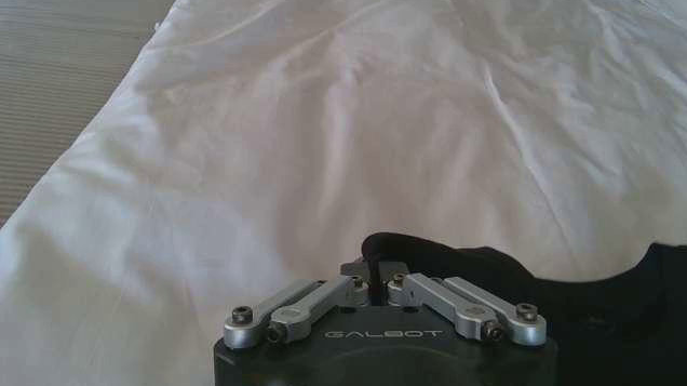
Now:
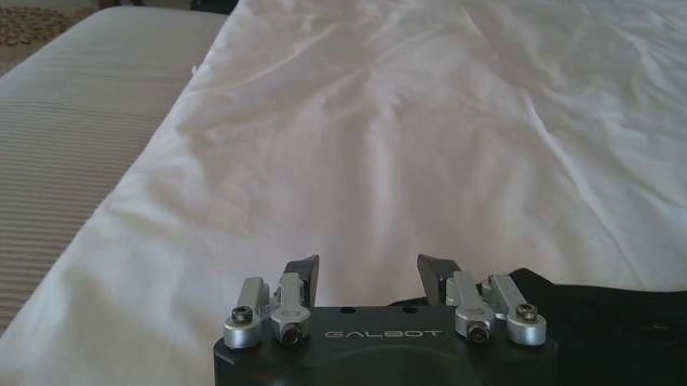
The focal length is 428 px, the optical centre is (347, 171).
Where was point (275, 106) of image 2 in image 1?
[237, 67]
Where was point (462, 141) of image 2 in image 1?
[419, 107]
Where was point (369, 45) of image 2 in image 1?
[336, 8]
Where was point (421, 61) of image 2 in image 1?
[387, 25]
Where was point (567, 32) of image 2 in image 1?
[535, 2]
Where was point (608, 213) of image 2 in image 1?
[548, 180]
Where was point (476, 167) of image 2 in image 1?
[429, 133]
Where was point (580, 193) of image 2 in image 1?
[524, 160]
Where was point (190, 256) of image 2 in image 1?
[144, 213]
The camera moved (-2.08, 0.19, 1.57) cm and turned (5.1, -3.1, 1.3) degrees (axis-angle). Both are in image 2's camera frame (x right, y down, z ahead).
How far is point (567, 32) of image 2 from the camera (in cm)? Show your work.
In image 1: (535, 2)
Lens distortion: small
With the camera's turn undone = (535, 2) rotated by (-5.1, 3.1, -1.3) degrees = (553, 37)
Disparity in x = 553 − 567 = -14 px
Pixels from centre = 553 − 347 = 206 px
Depth = (focal length × move right − pixels from centre × move ahead) ÷ disparity = (428 × (-2.08) − 206 × 1.57) ÷ (-14) = (-890.24 − 323.42) ÷ (-14) = -1213.66 ÷ (-14) = 86.7 cm
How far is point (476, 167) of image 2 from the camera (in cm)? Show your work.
In image 1: (429, 133)
Lens distortion: small
With the camera's turn undone = (429, 133) rotated by (-5.1, 3.1, -1.3) degrees = (452, 169)
Disparity in x = 452 − 476 = -24 px
Pixels from centre = 452 − 347 = 105 px
Depth = (focal length × move right − pixels from centre × move ahead) ÷ disparity = (428 × (-2.08) − 105 × 1.57) ÷ (-24) = (-890.24 − 164.85) ÷ (-24) = -1055.09 ÷ (-24) = 44.0 cm
